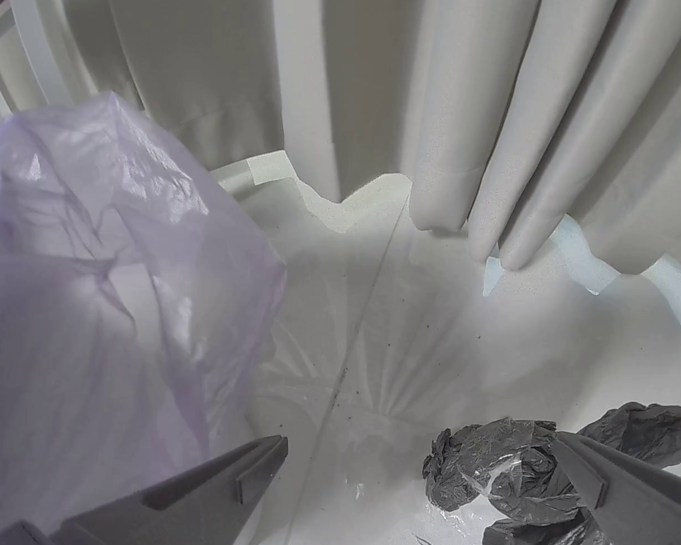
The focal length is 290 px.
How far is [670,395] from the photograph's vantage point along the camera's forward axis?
0.176 m

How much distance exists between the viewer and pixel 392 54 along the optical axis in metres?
0.230

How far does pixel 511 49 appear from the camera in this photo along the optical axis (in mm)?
139

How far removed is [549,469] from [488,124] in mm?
230

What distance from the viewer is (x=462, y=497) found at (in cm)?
12.2

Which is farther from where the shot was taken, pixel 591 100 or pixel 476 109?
pixel 476 109

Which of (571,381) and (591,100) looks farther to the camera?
(571,381)

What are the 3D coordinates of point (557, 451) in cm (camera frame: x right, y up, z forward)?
(7.1, -6.2, 6.9)

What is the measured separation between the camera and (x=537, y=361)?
23.5 cm

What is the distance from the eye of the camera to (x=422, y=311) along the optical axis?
0.280 m

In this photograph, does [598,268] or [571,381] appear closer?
[571,381]

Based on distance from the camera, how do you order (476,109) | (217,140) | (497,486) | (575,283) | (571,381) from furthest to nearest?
(217,140), (575,283), (571,381), (476,109), (497,486)

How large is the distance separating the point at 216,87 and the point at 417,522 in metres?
0.485

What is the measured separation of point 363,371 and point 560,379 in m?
0.200

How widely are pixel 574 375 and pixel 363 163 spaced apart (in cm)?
32.4

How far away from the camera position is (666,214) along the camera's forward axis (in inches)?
6.74

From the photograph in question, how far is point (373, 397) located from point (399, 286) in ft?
0.385

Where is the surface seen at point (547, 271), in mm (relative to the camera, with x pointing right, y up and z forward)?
(248, 6, 289)

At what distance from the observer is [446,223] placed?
0.284 meters

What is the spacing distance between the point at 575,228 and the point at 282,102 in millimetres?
418

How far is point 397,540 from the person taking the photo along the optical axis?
0.564ft

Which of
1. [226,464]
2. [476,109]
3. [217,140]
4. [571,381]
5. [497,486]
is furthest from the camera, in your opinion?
[217,140]

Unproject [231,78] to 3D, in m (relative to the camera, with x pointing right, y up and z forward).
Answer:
(-0.138, 0.226, 0.312)
